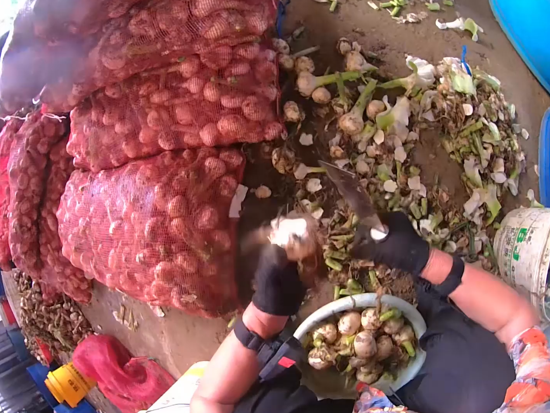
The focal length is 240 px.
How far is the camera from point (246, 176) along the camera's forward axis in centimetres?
57.5

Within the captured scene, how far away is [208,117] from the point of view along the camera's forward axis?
1.522 ft

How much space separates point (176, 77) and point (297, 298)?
1.626ft

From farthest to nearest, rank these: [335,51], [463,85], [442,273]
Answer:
[335,51]
[463,85]
[442,273]

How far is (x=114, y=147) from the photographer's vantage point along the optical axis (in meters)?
0.49

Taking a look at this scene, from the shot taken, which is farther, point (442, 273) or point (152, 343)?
point (152, 343)

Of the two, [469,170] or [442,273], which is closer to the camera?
[442,273]

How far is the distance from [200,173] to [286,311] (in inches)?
12.72

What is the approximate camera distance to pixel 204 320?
2.018 feet

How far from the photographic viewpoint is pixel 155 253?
435mm

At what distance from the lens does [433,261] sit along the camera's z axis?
0.846ft

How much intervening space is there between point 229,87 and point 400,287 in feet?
1.94

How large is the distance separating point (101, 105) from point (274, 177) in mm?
499

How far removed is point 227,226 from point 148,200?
18.0 centimetres

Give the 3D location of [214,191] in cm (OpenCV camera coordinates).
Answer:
(-12.4, -3.1, 47.4)

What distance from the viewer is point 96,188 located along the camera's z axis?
0.50 m

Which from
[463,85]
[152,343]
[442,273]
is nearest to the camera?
[442,273]

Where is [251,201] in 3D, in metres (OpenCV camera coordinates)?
(-0.057, -0.013, 0.565)

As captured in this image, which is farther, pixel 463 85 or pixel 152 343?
pixel 152 343

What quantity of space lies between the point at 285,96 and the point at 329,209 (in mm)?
285

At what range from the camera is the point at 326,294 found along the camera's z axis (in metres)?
0.54

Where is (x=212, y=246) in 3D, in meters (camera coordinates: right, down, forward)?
(-0.125, 0.080, 0.460)

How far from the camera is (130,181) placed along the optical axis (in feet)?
1.56
